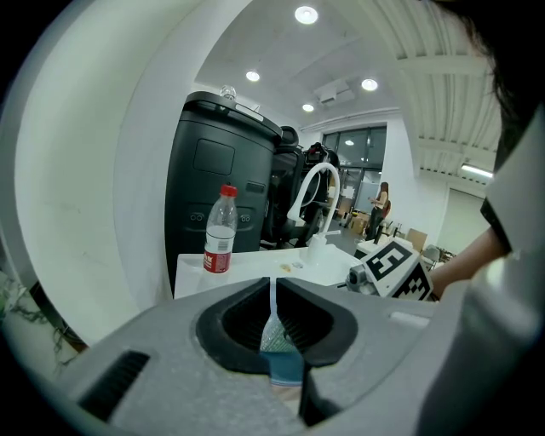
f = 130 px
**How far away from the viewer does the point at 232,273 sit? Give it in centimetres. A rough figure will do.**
~32 centimetres

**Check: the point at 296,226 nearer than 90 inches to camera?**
Yes

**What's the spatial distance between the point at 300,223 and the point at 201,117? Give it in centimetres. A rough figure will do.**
~96 centimetres

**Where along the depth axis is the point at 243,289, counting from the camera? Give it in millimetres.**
~80 millimetres

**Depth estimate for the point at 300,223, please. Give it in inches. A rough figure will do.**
~42 inches

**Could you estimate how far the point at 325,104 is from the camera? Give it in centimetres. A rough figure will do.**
~434 centimetres

